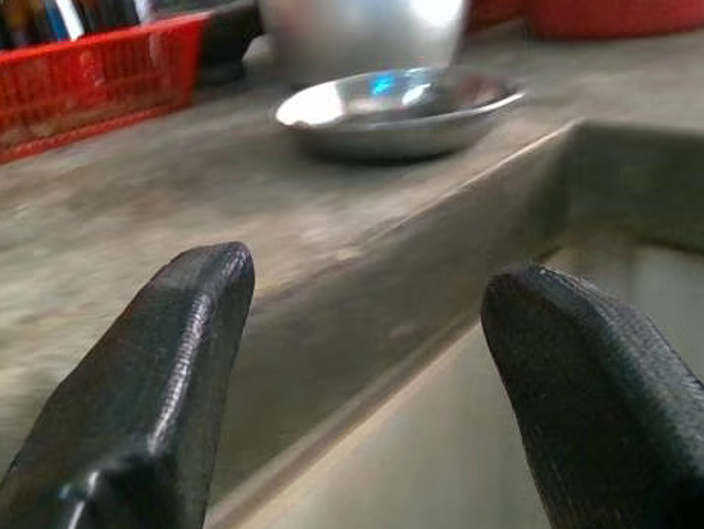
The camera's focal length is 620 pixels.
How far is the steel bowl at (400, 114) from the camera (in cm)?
38.4
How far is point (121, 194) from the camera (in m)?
0.388
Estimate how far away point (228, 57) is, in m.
0.741
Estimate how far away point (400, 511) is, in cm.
36.0
